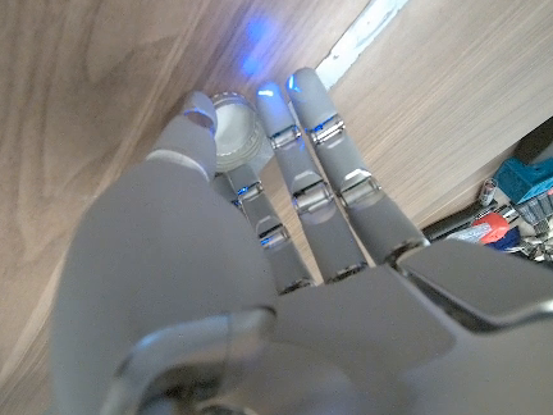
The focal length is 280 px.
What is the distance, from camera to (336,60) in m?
0.160

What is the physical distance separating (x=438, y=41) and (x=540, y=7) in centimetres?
7.1

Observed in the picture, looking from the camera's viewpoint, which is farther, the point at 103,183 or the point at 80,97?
the point at 103,183

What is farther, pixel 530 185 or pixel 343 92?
pixel 530 185

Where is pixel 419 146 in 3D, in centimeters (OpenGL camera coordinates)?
(11.8, 4.7, -25.7)

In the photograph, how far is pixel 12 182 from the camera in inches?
5.09

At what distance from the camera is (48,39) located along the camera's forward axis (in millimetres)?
99

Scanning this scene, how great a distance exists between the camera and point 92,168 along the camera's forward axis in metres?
0.143

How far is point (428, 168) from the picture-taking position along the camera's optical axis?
11.56 inches

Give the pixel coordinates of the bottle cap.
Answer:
(236, 135)

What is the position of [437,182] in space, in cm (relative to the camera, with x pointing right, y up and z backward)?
(16.9, 2.4, -32.6)

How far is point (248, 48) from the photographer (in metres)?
0.135

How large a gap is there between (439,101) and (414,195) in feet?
0.395

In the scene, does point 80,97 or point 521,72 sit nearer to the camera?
point 80,97

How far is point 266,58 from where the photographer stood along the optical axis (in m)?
0.142

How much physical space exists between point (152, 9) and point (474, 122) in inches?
10.48

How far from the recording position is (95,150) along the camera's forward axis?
13.6 cm

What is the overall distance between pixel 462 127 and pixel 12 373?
488 mm
